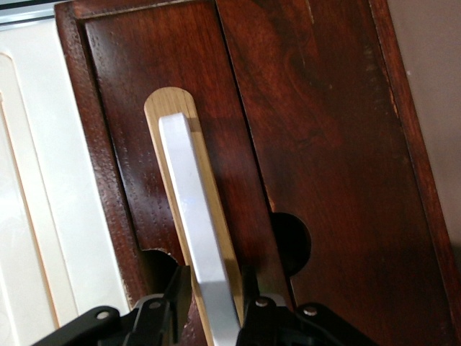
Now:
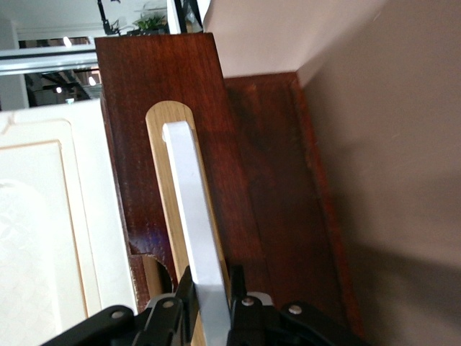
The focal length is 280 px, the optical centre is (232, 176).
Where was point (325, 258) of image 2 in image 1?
[421, 256]
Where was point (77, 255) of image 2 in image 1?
[41, 263]
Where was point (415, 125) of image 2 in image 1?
out of view
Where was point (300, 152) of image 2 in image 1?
[379, 89]
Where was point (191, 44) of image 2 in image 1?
moved
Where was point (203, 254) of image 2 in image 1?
moved
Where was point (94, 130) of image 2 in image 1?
[50, 68]
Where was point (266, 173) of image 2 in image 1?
[325, 125]
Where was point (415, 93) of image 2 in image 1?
out of view
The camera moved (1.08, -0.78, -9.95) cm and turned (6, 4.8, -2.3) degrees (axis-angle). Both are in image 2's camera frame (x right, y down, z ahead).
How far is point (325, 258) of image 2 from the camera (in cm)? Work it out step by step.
Same point in image 1: (421, 256)
Lens distortion: small
Corrected for the turn = (421, 256) rotated by (-6, -4.8, 2.3) degrees = (391, 291)
Parallax in x = 391 − 325 = 66 px
Pixels from centre = 391 − 232 = 159 px
Depth = (focal length × move right − pixels from centre × move ahead) ÷ parallax = (280 × 1.08 − 159 × (-9.95)) ÷ 66 = (302.4 − (-1582.05)) ÷ 66 = 1884.45 ÷ 66 = 28.6 cm
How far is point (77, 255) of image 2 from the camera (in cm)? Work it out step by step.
Same point in image 1: (41, 263)
Lens distortion: small
Corrected for the turn = (41, 263) rotated by (-6, -4.8, 2.3) degrees = (-9, 294)
Parallax in x = -9 − 77 = -86 px
Pixels from centre = -9 − 232 = -241 px
Depth = (focal length × move right − pixels from centre × move ahead) ÷ parallax = (280 × 1.08 − (-241) × (-9.95)) ÷ (-86) = (302.4 − 2397.95) ÷ (-86) = -2095.55 ÷ (-86) = 24.4 cm
